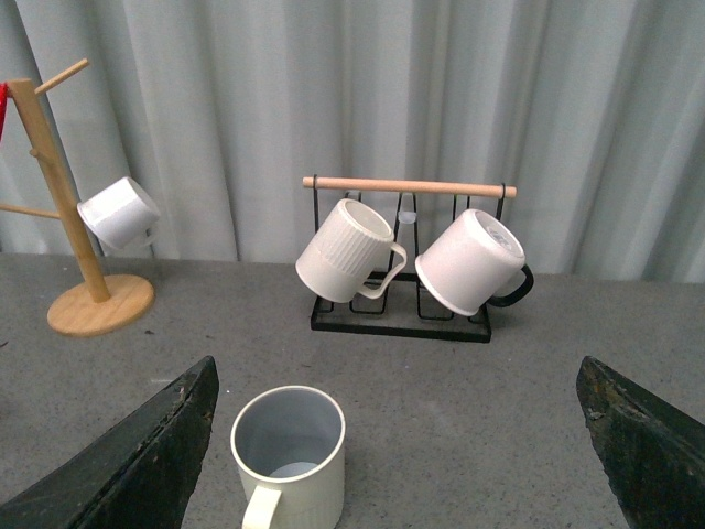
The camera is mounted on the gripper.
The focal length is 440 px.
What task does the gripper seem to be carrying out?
It seems to be arranging mugs, likely picking up the one standing on the table to hang it up.
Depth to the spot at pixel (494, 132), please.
58.2 cm.
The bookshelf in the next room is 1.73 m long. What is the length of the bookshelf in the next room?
1.73 m
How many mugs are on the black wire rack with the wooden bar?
Two mugs
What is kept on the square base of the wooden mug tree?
The base of the wooden mug tree is round, not square, and nothing is sitting on it.
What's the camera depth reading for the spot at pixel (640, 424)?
7.9 cm.
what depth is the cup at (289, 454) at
38.8 cm.
